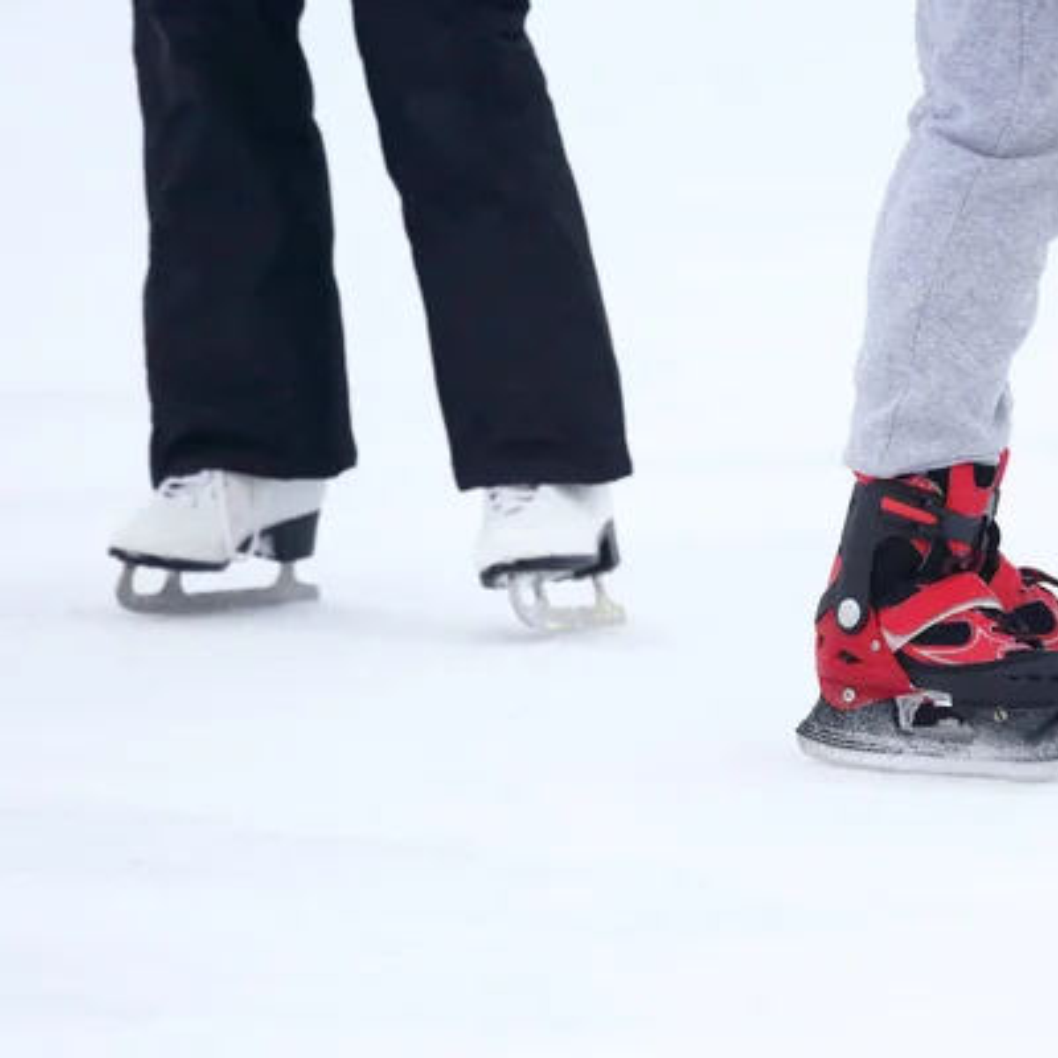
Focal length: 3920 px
> Work out how far the white skate boot seen at (218, 540) is from the camera's viewpoint. Answer in feet. No need to be exact. Digits only.
15
> the depth at the white skate blade seen at (940, 763)? Answer in feet. No need to be exact. Digits only.
12
> please estimate depth for the red ice skate seen at (935, 644)
Answer in feet. No need to be exact. Digits only.
12
> Estimate the distance between the camera and the skate strap seen at (935, 607). Answer in feet. No need to be exact. Digits only.
12
> Judging by depth only, is the point at (400, 101) nearer to the viewer than the point at (379, 818)? Return a boolean.
false
> Say the depth of the black skate ankle cuff seen at (882, 527). Answer in feet. No need to be exact. Digits only.
12
> depth from camera for the point at (961, 316)
Answer in feet. No need to be exact. Digits only.
12
> Let me check the distance from the skate strap seen at (935, 607) to the white skate boot seen at (218, 540). Answer in feet. No need to be exact. Digits only.
4
